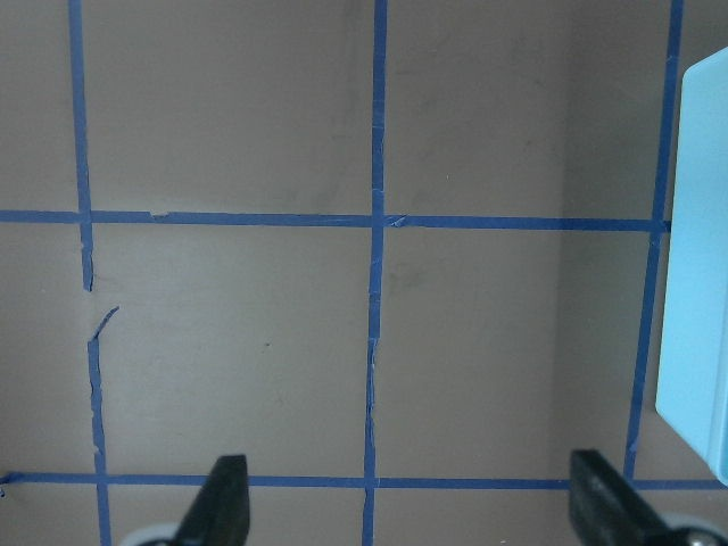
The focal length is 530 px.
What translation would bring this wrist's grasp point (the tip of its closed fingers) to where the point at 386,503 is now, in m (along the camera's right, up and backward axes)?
(0.007, -0.156, -0.331)

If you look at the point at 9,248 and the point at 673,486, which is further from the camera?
the point at 673,486

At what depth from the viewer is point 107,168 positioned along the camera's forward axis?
1.440 ft

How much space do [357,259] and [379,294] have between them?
35 mm

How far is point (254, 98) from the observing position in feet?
1.409

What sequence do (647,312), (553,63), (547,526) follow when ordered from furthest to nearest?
(547,526) > (647,312) > (553,63)

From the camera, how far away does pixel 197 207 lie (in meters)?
0.444

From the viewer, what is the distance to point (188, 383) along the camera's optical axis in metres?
0.471

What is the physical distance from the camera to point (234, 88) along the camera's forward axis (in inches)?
16.86

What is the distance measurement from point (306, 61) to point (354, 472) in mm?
360

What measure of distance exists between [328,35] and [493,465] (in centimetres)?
39.9

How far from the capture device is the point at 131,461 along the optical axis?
0.483 meters

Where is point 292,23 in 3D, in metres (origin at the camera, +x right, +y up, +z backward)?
(-0.058, 0.198, -0.420)

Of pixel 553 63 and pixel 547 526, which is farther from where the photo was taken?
pixel 547 526

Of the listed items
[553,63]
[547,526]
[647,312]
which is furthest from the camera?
[547,526]

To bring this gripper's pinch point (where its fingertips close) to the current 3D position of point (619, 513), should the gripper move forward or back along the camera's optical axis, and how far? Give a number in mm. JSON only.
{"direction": "back", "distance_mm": 45}

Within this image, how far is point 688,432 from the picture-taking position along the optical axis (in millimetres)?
417

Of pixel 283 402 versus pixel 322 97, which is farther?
pixel 283 402

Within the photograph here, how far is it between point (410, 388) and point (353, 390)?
0.051 metres

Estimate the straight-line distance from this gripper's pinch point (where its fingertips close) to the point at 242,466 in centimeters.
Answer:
4.9

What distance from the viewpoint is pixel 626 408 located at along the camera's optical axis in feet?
1.561

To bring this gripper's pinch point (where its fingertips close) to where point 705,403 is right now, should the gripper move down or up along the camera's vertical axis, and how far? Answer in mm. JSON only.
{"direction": "down", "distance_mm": 40}

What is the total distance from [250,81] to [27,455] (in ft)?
1.286

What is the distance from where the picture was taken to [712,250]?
0.389 meters

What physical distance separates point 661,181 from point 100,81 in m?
0.468

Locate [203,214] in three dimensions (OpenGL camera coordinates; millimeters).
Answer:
(-137, 49, -445)

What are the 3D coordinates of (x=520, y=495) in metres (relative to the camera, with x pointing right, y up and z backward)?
(0.143, -0.206, -0.490)
